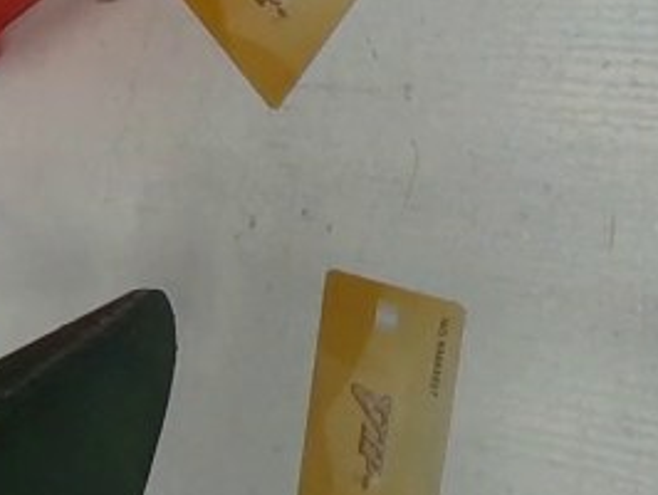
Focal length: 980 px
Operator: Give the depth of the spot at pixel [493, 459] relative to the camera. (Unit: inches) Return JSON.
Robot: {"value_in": 11.4}
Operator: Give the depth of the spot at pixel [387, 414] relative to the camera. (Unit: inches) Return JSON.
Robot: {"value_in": 12.3}
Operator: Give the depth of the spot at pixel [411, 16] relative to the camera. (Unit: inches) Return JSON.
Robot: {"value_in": 11.7}
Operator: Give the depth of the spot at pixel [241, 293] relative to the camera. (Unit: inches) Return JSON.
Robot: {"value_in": 13.8}
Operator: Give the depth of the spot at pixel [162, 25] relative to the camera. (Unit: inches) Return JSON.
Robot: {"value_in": 14.4}
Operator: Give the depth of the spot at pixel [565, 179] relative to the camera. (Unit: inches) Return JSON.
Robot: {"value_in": 10.5}
